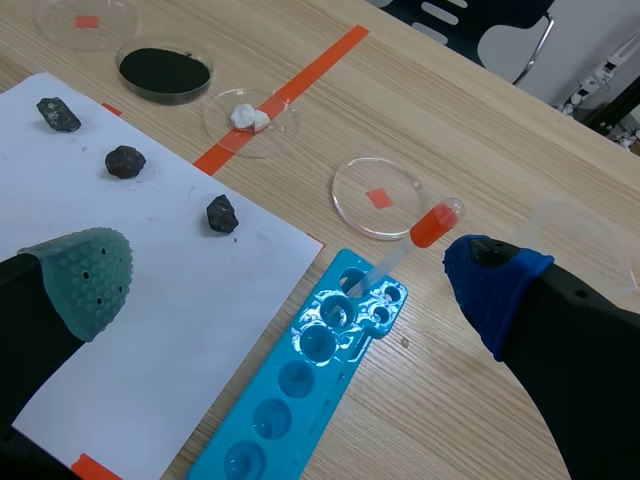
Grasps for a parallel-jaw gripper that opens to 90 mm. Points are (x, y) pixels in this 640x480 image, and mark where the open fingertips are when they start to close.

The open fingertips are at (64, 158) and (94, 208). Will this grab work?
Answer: No

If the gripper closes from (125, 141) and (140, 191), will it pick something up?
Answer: Yes

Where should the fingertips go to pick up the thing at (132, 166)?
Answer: [[121, 141], [134, 193]]

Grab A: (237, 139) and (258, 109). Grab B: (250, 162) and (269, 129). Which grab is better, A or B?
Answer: A

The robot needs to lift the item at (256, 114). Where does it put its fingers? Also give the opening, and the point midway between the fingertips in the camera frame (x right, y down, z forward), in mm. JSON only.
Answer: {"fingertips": [[239, 100], [257, 144]], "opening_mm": 58, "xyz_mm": [-74, -111, 372]}

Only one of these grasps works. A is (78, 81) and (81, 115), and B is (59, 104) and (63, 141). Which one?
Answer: B

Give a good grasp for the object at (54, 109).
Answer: [[28, 132], [94, 114]]

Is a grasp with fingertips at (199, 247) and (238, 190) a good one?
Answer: Yes

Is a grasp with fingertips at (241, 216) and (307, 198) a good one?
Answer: No

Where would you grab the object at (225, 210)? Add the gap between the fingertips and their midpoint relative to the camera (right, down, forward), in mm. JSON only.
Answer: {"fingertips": [[193, 229], [244, 210]], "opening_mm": 43, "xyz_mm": [-84, -15, 310]}

